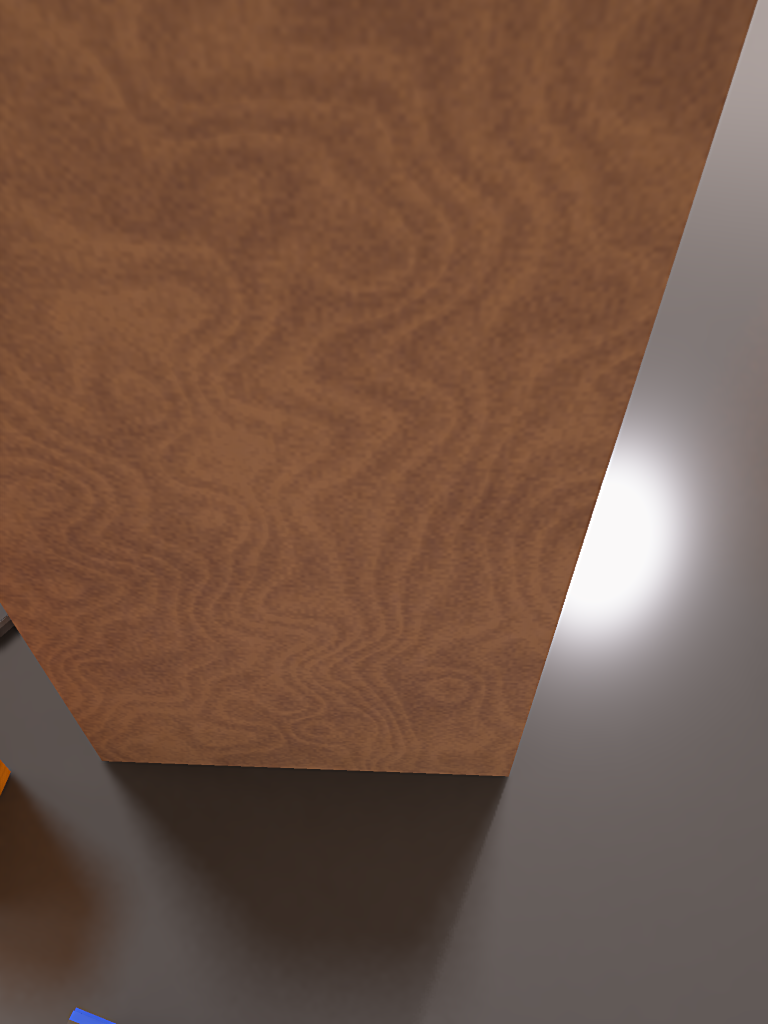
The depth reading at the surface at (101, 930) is 10.9 inches.
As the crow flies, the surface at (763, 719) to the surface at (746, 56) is 36.8 inches.
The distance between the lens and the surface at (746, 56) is 36.8 inches.
